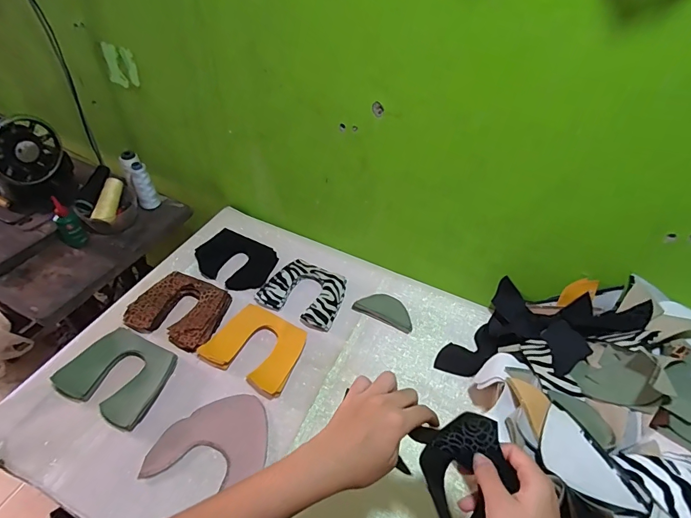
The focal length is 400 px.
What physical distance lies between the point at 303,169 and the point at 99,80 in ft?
1.869

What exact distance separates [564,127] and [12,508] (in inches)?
66.41

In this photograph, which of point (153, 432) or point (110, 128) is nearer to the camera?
point (153, 432)

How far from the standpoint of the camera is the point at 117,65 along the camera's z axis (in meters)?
0.859

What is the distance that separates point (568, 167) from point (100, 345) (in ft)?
2.592

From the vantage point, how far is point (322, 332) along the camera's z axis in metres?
0.734

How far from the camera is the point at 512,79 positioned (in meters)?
0.534

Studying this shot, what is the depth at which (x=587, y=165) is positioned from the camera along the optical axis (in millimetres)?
550

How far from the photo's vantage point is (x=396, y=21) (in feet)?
1.761

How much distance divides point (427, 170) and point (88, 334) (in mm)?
649

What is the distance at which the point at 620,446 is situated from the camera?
481 mm

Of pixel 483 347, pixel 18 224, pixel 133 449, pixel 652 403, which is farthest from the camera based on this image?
pixel 18 224

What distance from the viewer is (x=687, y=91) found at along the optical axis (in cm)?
44.3

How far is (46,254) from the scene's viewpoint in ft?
2.744

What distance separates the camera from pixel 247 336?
2.326ft

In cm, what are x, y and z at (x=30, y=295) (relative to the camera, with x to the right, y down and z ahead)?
(-63.2, 7.3, 79.7)

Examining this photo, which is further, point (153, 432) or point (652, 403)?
point (153, 432)

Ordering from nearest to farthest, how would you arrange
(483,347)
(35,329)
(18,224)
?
(483,347), (18,224), (35,329)

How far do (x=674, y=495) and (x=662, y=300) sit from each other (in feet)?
0.971

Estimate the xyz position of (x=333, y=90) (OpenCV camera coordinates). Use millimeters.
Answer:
(-19, -275, 649)

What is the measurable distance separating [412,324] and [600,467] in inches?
14.03

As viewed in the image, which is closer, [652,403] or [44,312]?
[652,403]

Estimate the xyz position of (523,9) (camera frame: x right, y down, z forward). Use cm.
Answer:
(21.7, -30.3, 48.2)
